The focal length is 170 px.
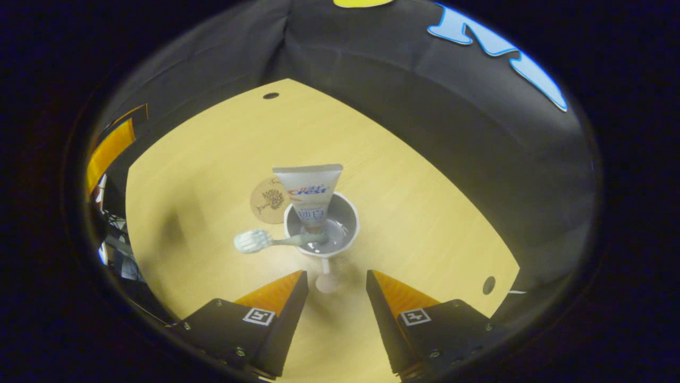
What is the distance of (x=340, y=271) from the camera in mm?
215

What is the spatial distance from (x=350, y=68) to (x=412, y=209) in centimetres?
53.4

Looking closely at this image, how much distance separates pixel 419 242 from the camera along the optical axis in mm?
254

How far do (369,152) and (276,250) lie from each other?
27.7cm

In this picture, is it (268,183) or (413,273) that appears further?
(268,183)

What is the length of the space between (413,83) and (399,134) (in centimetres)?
18.2

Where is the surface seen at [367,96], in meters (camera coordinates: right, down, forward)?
(0.085, -0.357, 0.448)

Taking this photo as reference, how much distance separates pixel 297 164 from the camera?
0.300 m

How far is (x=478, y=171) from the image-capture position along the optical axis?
0.315 m

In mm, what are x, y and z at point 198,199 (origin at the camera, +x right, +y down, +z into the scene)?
(-262, 8, 231)

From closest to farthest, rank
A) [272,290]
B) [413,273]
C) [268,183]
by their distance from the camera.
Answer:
[272,290], [413,273], [268,183]

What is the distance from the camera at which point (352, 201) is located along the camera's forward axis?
27.7 centimetres

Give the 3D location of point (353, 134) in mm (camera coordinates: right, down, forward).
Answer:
(28, -162, 372)

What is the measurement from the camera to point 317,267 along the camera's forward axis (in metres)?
0.214

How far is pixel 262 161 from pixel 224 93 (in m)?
0.855

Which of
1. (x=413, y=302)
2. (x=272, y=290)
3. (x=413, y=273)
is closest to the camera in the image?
(x=413, y=302)

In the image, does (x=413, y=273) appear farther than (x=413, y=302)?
Yes

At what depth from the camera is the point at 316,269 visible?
0.212 m

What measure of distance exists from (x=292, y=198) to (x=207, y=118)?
1.794ft

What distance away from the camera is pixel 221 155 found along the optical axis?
289 mm

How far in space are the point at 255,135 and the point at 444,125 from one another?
1.488 feet

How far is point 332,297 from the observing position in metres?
0.193

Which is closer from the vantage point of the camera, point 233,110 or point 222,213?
point 222,213
